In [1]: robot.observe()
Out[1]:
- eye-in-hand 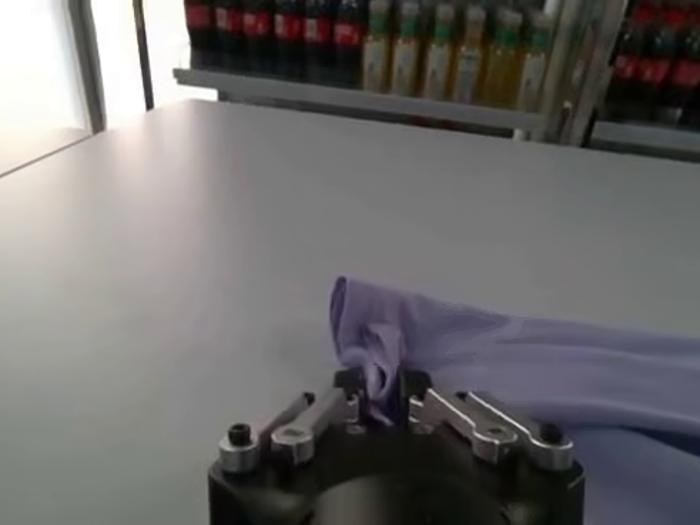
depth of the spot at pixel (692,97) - 101.7 centimetres.
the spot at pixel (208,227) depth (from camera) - 32.6 centimetres.
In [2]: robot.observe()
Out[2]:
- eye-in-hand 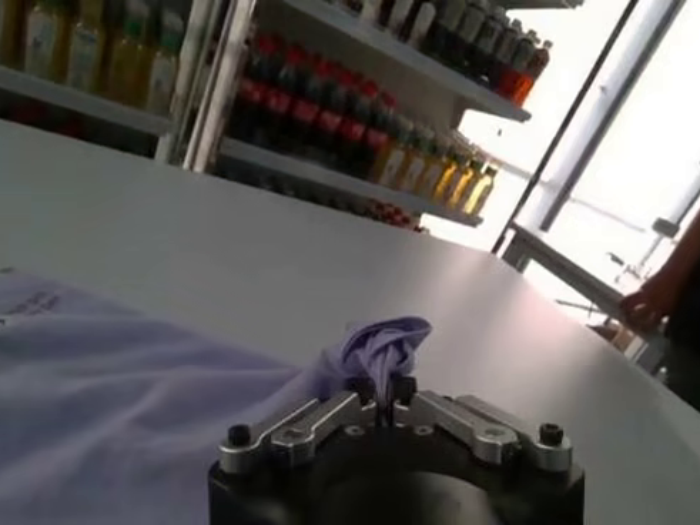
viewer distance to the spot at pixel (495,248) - 147.8 centimetres.
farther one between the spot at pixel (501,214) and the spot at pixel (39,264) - The spot at pixel (501,214).
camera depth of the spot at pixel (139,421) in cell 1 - 19.6 centimetres.
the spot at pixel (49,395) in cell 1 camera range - 20.4 centimetres.
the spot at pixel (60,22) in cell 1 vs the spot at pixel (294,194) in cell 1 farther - The spot at pixel (60,22) in cell 1.
